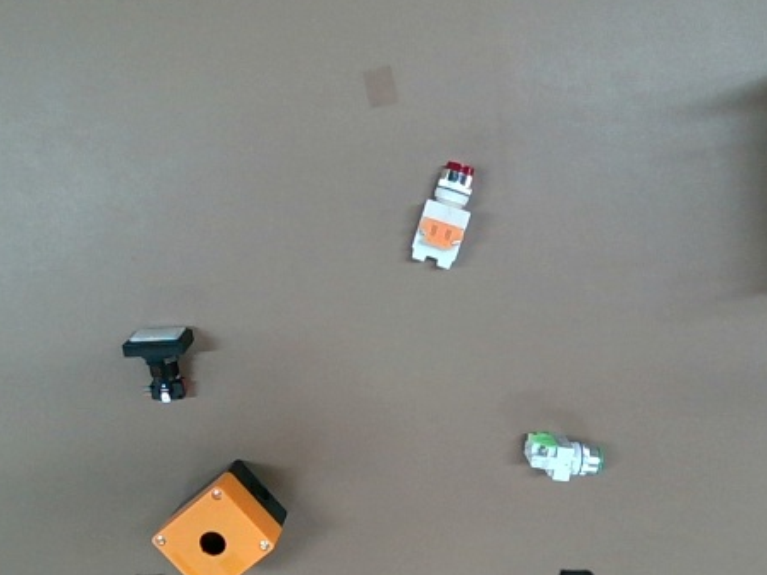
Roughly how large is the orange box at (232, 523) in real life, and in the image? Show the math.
Real size ≈ 9.7 cm
Endpoints: (179, 570), (269, 492)
Size in pixels = sqrt((269 - 179)^2 + (570 - 492)^2) = 119 px
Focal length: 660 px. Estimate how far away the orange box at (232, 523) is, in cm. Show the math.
Depth = focal length * real size / size in pixels = 660 * 9.7 / 119 = 53.8 cm
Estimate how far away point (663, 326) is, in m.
0.57
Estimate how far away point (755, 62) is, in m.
0.53
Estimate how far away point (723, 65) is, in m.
0.53
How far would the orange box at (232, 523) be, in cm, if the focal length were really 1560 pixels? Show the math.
Depth = focal length * real size / size in pixels = 1560 * 9.7 / 119 = 127.2 cm
